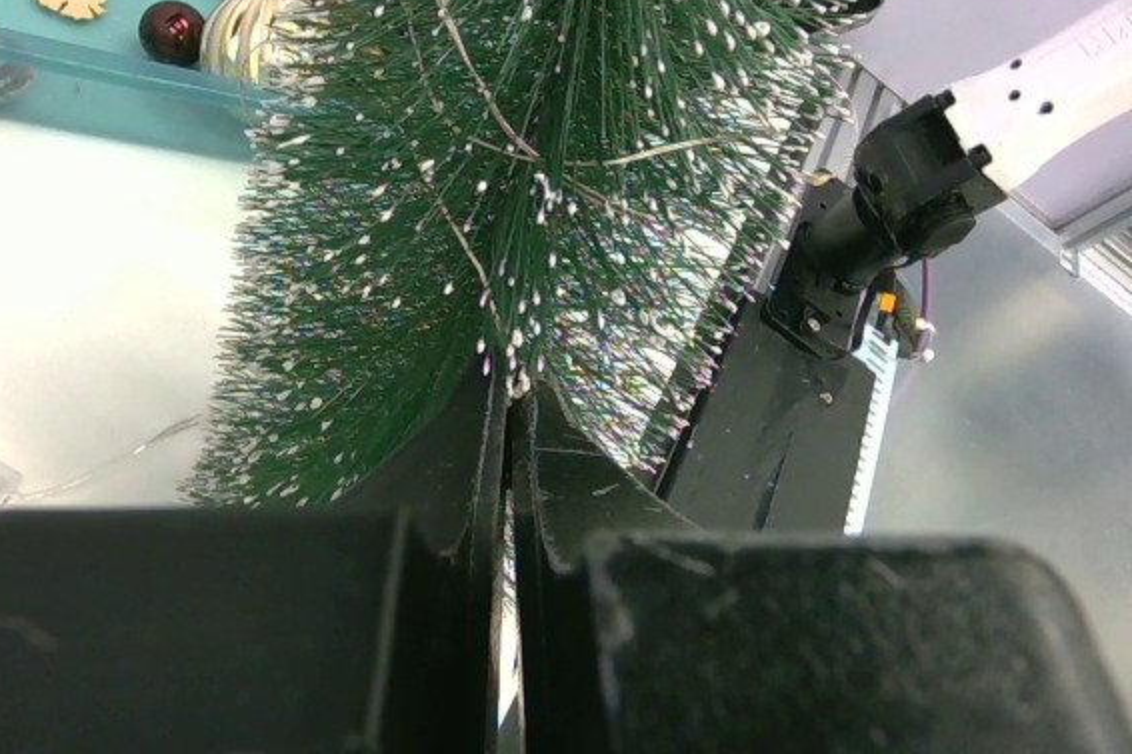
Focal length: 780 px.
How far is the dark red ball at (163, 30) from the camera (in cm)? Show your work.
Actual size ≈ 3.5 cm
Edges: (138, 26), (201, 37)
Size in pixels = √((201 − 138)² + (37 − 26)²) = 64 px
Depth = focal length × actual size / size in pixels = 780 × 3.5 / 64 = 42.7 cm
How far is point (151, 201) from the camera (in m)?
0.406
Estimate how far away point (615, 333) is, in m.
0.141
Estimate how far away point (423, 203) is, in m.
0.137
